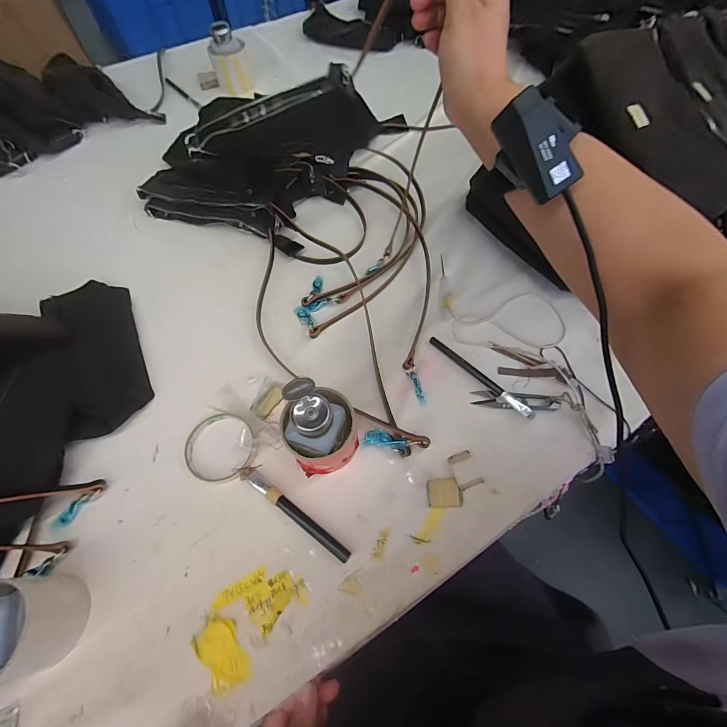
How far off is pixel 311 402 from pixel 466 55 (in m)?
0.318

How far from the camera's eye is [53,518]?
1.293ft

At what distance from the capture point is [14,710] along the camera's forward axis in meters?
0.317

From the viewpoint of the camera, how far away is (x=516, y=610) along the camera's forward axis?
448 mm

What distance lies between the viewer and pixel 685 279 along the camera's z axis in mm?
229

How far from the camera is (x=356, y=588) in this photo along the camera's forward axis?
353 millimetres

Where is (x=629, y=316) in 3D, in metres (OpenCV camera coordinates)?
(0.199, -0.035, 0.258)

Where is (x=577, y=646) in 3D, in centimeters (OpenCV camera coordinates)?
(25.9, 34.1, 41.6)

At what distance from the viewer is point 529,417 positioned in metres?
0.413

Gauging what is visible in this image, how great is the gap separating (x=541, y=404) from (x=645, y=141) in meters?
0.305

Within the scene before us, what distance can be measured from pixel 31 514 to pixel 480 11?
0.667 meters

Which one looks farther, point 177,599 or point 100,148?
point 100,148

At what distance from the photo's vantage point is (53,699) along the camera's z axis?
0.319 m

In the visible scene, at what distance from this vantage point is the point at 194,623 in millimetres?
338

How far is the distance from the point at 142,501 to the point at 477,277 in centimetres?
53.1

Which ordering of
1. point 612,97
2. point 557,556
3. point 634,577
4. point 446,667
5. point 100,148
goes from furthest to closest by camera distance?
point 557,556 > point 634,577 > point 100,148 > point 446,667 > point 612,97

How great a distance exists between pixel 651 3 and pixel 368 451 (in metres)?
1.122

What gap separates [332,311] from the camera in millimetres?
511

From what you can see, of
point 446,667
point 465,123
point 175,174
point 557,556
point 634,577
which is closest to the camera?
point 465,123

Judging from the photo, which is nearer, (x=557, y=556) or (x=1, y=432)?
(x=1, y=432)

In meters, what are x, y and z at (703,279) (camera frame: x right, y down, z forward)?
(0.221, -0.055, 0.224)

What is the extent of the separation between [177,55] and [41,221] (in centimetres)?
57.9
